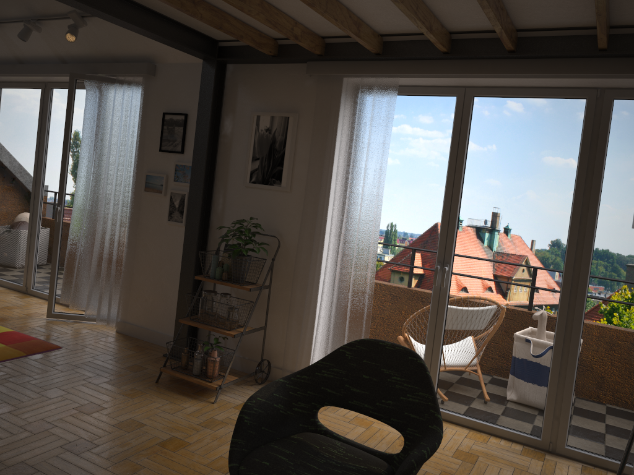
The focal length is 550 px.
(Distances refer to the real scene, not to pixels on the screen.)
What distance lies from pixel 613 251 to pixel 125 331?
3.86m

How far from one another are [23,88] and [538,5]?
212 inches

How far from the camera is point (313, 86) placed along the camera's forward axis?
3976 millimetres

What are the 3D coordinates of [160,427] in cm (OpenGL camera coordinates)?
(-89, -122, -313)

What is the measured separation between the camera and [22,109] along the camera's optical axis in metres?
5.98

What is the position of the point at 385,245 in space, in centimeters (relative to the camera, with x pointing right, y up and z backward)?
(49, -23, -394)

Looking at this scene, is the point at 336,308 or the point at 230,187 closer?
the point at 336,308

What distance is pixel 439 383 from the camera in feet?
12.3

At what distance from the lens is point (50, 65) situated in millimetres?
5236

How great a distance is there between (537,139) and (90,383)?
331 centimetres

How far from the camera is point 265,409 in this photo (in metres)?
2.17

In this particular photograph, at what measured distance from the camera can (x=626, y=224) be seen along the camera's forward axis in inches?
127

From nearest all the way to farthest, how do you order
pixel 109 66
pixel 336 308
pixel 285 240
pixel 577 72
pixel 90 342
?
pixel 577 72, pixel 336 308, pixel 285 240, pixel 90 342, pixel 109 66

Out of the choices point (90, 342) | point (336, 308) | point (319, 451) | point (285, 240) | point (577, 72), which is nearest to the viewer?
point (319, 451)

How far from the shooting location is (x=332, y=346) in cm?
373

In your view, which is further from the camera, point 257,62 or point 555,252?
point 257,62

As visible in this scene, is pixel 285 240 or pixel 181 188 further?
pixel 181 188

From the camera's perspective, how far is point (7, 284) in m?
5.99

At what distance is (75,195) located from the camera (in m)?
4.94

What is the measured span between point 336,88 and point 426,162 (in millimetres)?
810

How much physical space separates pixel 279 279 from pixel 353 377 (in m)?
1.82

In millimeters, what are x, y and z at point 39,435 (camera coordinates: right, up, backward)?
(-1456, -1162, -2875)

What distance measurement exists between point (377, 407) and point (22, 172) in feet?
17.2
